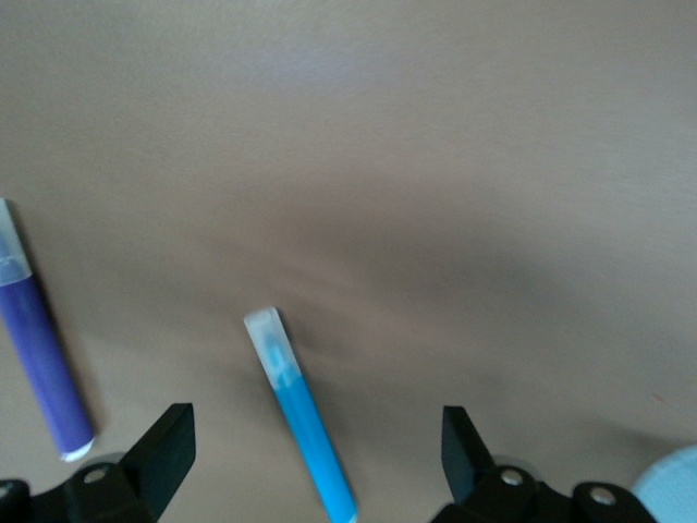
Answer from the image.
- Please tell me the depth of the slim bright blue felt marker at (300, 414) as seen from the camera. Use cm.
- about 20.3 centimetres
- Compared to the spot at pixel (203, 19), how much farther from the lens is the spot at pixel (126, 210)? Use cm.
- about 2.5 centimetres
- How far from the spot at pixel (203, 19) is the slim bright blue felt marker at (300, 414)? Use cm.
- about 17.3 centimetres
- In three-dimensional space, how far apart are the spot at pixel (618, 265) and the spot at pixel (126, 210)? Use cm.
- about 21.3 centimetres
- What is the direct line distance between the spot at pixel (7, 362) and the spot at pixel (200, 32)? Use cm.
- about 18.2 centimetres
- I need to know: is the spot at pixel (7, 362) nearer the camera than the spot at pixel (40, 96) is? Reply YES or NO.
- NO
